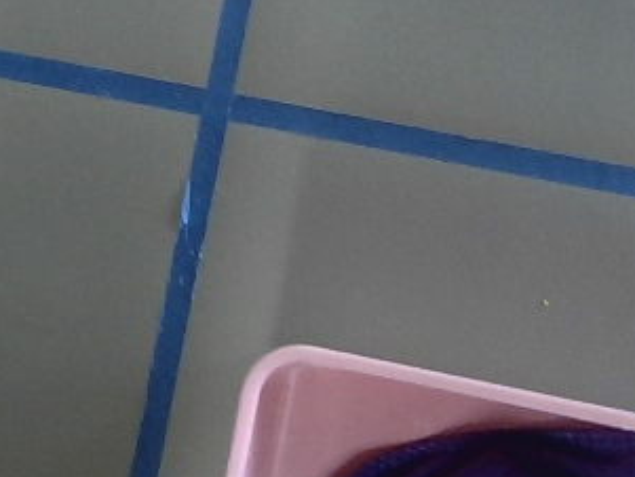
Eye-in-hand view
If I'm looking through this camera, how far away is the spot at pixel (x=95, y=239)? In cm, please. A rough figure will do.
35
Could you estimate how far the spot at pixel (x=152, y=207) is from the camera? In cm, please. A rough figure will do.
35
How far apart are the spot at pixel (x=146, y=473) and the spot at pixel (x=408, y=22) in real space, point to point? In cm, please. A rough figure will do.
19
how far away is the spot at pixel (x=146, y=473) from the camera in this shot
In cm, please. A rough figure will do.
35
For this image, determine the depth of the spot at pixel (x=526, y=157). In cm, please. A rough figure will do.
35
Find the distance between the spot at pixel (x=93, y=273) and the camera. In cm, please. A rough figure will do.
35
